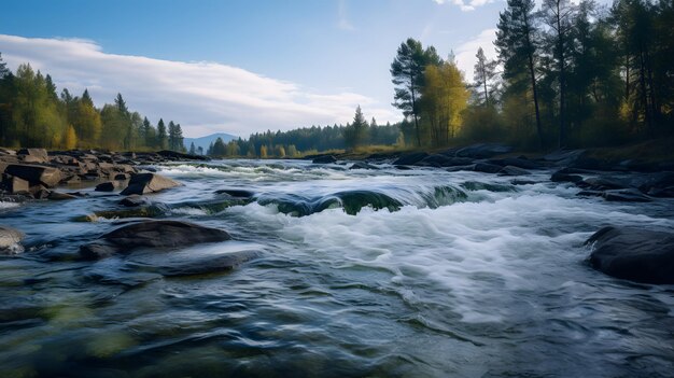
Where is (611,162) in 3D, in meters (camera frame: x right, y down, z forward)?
(17.31, -1.70, 24.81)

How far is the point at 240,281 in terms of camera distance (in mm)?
5004

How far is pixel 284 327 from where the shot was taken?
12.1 feet

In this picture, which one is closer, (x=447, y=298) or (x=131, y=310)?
(x=131, y=310)

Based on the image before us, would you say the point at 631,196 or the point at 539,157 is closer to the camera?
the point at 631,196

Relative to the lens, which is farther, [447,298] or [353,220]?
[353,220]

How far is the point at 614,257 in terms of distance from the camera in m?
5.59

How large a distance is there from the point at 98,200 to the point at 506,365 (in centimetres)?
1200

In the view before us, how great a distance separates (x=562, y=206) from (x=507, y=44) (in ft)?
96.3

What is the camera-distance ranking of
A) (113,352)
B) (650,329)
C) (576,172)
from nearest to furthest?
(113,352) < (650,329) < (576,172)

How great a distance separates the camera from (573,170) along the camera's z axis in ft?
71.2

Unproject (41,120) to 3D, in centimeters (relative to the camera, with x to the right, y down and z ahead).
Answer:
(-4541, -1059, 6034)

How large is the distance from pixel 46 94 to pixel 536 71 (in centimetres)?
7197

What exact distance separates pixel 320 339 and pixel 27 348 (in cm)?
232

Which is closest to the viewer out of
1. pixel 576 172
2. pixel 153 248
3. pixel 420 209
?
pixel 153 248

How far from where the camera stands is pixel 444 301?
4.59 m

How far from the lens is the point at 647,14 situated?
28.4 meters

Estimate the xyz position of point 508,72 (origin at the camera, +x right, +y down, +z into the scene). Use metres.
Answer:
(16.46, -11.15, 37.66)

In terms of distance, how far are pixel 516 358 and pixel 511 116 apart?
4017cm

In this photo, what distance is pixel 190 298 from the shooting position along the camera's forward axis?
4.30 metres

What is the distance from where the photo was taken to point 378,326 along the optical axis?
380cm

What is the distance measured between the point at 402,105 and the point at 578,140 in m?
27.1

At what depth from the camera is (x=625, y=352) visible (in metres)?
3.33
